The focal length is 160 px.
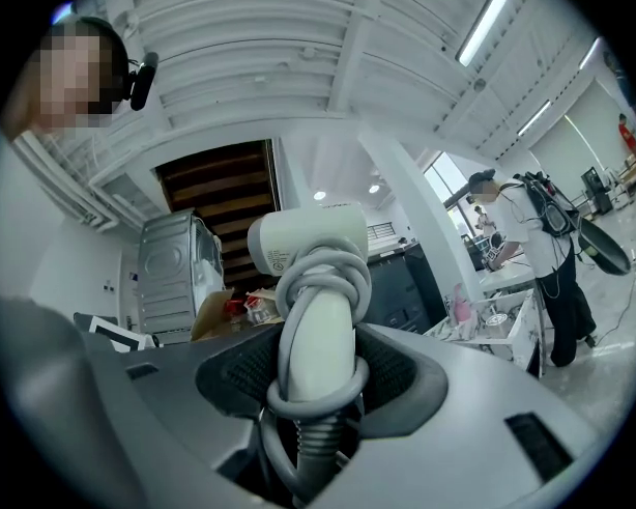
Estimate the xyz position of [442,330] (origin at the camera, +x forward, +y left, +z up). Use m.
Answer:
(0.635, -0.640, -0.398)

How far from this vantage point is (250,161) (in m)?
1.46

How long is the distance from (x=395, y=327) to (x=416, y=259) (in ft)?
2.25

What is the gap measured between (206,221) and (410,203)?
2.22m

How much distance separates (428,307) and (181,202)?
2716 millimetres

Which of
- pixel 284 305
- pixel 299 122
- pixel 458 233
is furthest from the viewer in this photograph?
pixel 299 122

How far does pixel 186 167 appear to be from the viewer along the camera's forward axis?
49.00 inches

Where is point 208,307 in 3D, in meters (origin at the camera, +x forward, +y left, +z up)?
(0.623, 0.502, -0.245)

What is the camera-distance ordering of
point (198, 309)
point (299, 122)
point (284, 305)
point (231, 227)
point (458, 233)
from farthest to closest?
point (231, 227)
point (299, 122)
point (458, 233)
point (198, 309)
point (284, 305)

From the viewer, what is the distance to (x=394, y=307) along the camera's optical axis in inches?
39.65

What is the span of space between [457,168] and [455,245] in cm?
507.4

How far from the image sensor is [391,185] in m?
1.25

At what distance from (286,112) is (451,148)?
2.73m

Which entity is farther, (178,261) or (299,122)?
(299,122)

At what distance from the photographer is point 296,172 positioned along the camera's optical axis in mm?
1164

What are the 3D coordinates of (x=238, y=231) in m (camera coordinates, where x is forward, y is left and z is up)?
(1.929, 1.044, 0.295)

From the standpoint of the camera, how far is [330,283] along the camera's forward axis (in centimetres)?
9.2

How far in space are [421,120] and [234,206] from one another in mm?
2823

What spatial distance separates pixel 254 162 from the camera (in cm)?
148.9

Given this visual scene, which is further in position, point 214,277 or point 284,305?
point 214,277

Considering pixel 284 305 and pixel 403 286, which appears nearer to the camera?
pixel 284 305

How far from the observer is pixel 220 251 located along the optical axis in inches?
54.45

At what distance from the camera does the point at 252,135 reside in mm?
1172
